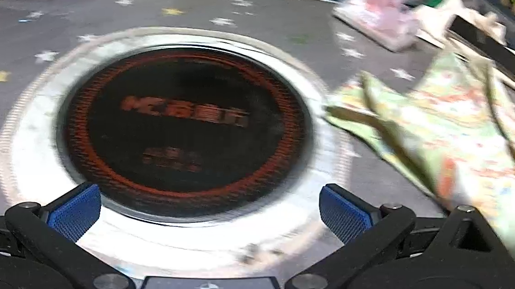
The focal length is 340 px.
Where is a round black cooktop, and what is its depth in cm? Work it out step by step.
Location: (187, 133)
Edges: (57, 137), (310, 131)
Apparent size = sqrt((310 - 57)^2 + (137 - 131)^2) = 253 px
True size: about 22.1 cm
Depth = focal length * true size / apparent size = 340 * 22.1 / 253 = 29.7 cm
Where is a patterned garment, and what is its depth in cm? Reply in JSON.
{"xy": [456, 135], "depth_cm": 25.9}
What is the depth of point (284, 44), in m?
0.41
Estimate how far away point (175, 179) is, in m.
0.25
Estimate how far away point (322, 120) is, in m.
0.31
